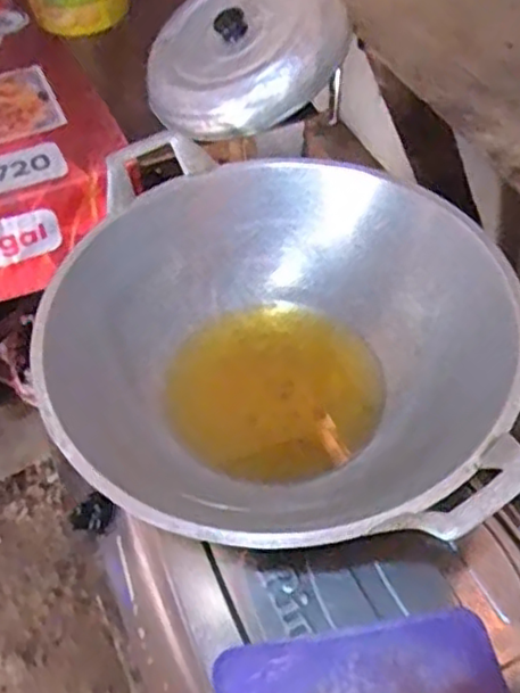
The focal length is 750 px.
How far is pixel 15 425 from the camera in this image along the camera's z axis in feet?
4.557

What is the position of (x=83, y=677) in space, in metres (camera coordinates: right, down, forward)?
(-0.287, 0.534, 1.238)

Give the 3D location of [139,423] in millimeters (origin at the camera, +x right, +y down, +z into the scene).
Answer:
(-114, 73, 708)

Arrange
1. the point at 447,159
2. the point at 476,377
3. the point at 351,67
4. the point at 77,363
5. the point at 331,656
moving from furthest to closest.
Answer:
the point at 351,67 > the point at 447,159 > the point at 77,363 > the point at 476,377 > the point at 331,656

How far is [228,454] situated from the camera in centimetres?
73.2

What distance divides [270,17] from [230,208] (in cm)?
23.9

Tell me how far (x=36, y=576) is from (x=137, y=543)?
66.7 centimetres

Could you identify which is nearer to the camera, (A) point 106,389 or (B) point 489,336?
(B) point 489,336

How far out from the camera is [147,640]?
2.328 feet

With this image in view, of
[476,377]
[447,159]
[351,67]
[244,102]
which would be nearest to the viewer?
[476,377]

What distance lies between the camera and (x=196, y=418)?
742 millimetres

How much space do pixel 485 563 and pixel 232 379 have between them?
11.27 inches

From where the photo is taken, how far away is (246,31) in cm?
86.3

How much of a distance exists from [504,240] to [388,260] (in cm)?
74.4

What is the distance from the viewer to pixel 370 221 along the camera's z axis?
29.81 inches

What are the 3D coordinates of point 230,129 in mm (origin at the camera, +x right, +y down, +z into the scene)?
(-34, -249, 841)

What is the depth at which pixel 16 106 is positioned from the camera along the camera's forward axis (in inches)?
37.34

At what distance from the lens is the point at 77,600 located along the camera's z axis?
1.300 metres

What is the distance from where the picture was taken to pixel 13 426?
1388mm

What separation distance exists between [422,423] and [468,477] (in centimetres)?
8.9

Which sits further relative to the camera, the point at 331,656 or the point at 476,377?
the point at 476,377

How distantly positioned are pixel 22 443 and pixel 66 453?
0.830 meters

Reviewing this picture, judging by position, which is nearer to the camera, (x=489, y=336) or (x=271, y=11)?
(x=489, y=336)
